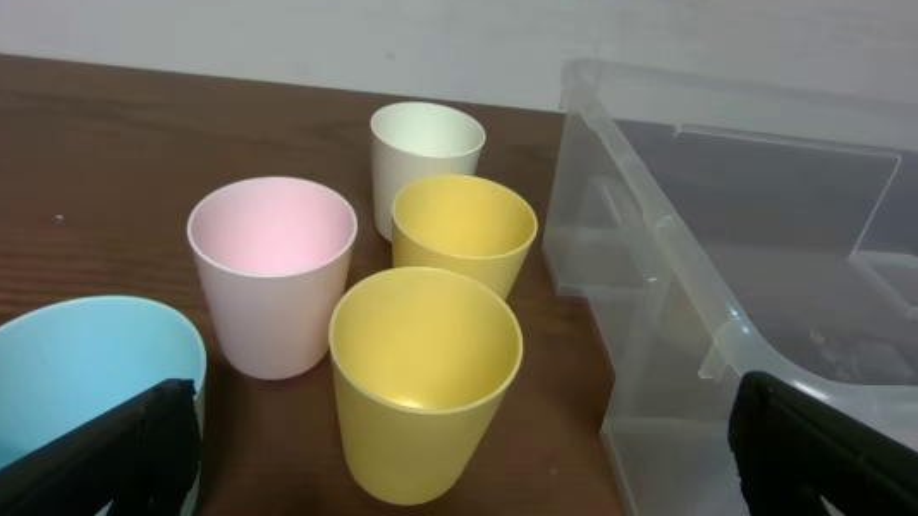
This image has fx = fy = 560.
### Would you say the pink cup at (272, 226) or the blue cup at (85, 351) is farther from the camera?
The pink cup.

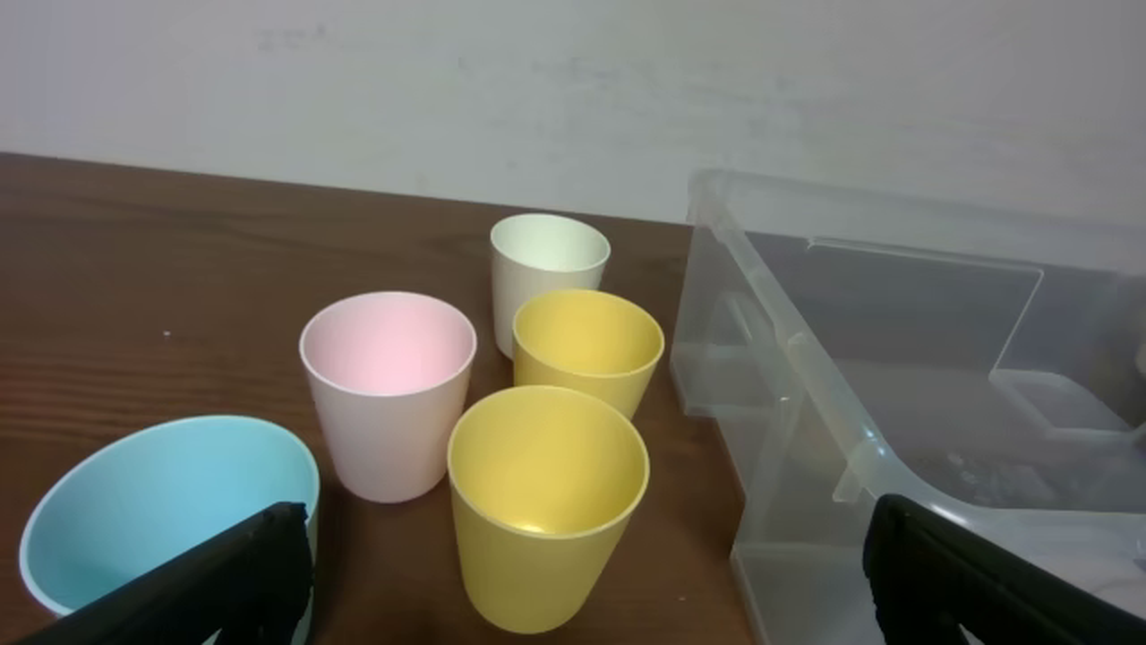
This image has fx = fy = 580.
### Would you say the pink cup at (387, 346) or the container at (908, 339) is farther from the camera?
The container.

